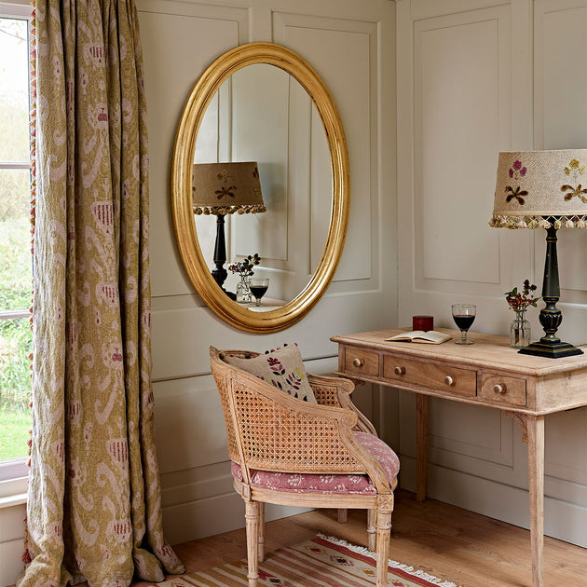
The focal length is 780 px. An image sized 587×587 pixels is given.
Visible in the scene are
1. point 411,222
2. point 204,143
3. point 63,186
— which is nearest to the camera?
point 63,186

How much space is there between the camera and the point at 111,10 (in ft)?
9.42

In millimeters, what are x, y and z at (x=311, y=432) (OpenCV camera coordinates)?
(63, 486, 2717)

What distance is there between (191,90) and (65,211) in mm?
815

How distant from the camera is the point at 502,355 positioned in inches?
115

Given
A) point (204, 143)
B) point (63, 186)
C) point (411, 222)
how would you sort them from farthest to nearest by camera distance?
point (411, 222)
point (204, 143)
point (63, 186)

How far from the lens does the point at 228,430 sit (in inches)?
114

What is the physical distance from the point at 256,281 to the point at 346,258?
0.57 m

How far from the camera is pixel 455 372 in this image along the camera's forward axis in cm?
293

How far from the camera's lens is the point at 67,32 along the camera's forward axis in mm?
2756

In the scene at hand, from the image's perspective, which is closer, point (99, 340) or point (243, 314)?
point (99, 340)

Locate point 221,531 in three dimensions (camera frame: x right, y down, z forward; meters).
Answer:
(-0.32, 1.05, 3.43)

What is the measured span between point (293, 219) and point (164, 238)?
0.65 metres

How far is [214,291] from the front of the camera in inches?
131

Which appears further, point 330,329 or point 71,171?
point 330,329

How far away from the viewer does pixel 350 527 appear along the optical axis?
3.48 m

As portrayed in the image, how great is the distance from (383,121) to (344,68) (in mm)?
336

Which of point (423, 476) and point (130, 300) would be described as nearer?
point (130, 300)

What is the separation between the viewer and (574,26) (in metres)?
3.10

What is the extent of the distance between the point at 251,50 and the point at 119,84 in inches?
27.9

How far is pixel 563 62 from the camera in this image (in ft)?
10.3

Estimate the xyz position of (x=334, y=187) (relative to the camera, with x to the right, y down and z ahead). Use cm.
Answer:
(19, -51, 372)

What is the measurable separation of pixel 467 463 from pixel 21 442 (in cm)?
200
